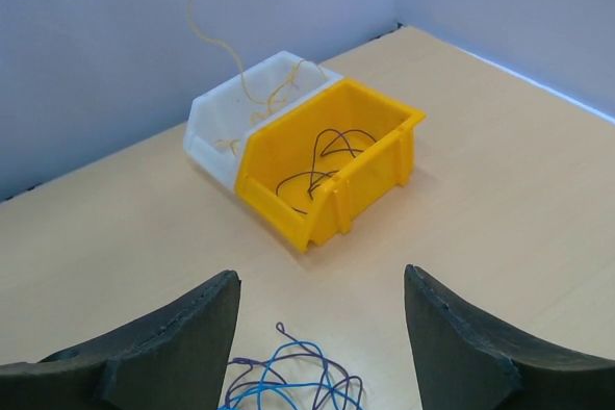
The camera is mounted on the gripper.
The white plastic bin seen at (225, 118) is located 0.405 metres from the end effector's fingertips.
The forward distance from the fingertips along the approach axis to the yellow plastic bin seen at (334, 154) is 0.301 metres.
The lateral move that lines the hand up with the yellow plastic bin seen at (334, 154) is 0.006 metres right.
